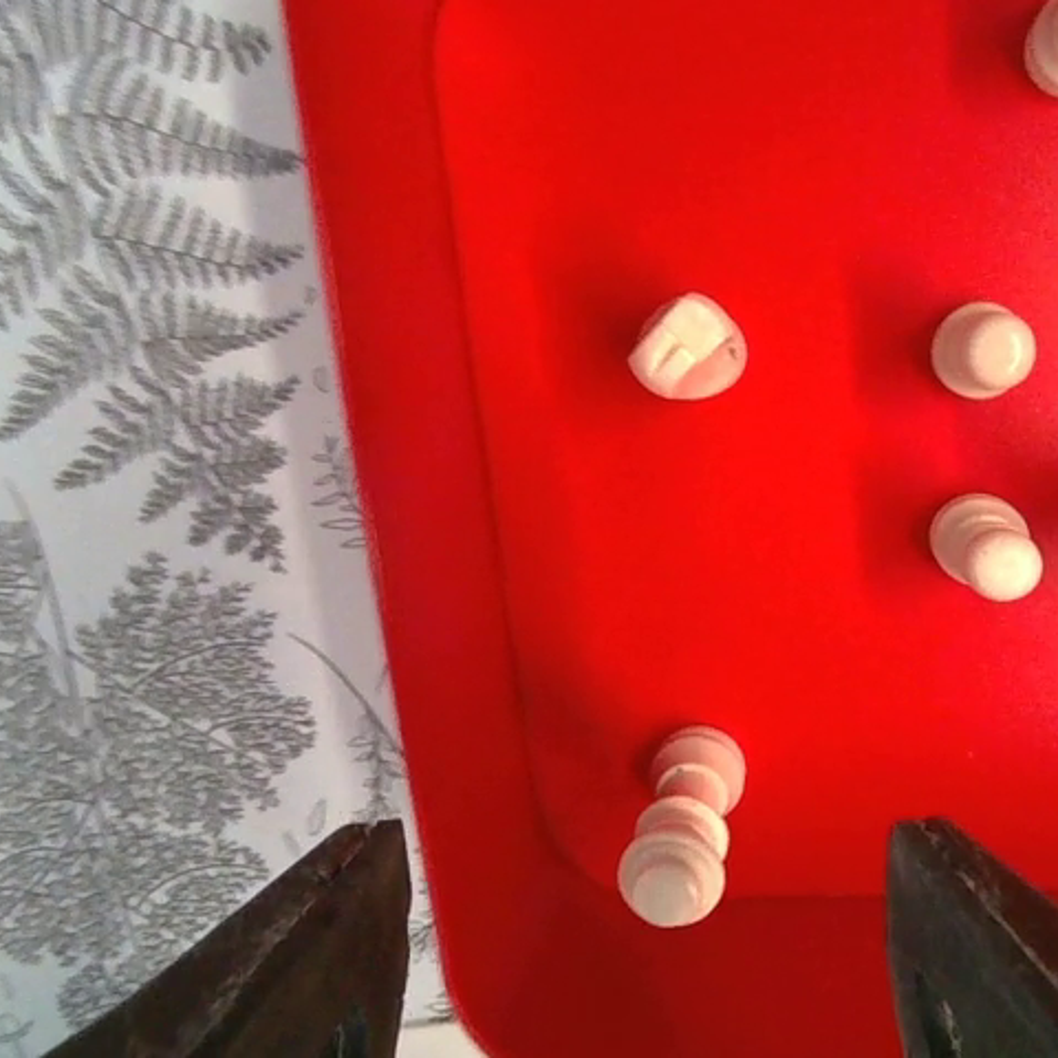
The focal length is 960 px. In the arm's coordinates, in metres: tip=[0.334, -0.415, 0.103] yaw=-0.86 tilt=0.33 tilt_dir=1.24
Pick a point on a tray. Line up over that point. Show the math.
Tray: at (657, 571)
Going straight down, the gripper lands at: (724, 635)
Gap right in the image ~ -0.012 m
Gap up in the image ~ 0.012 m
Image right, in the arm's axes = (cos(yaw), sin(yaw)) = (cos(-0.86), sin(-0.86)) = (0.652, -0.758)
Image up, in the arm's axes = (-sin(yaw), cos(yaw)) = (0.758, 0.652)
Move = gap right * image right + gap up * image up = -0.012 * (0.652, -0.758) + 0.012 * (0.758, 0.652) = (0.001, 0.017) m
Target = tip + move = (0.334, -0.415) + (0.001, 0.017) = (0.335, -0.398) m
Length of the move = sqrt(0.001**2 + 0.017**2) = 0.017 m
Already lined up (within 0.02 m)? 0.017 < 0.02, so yes
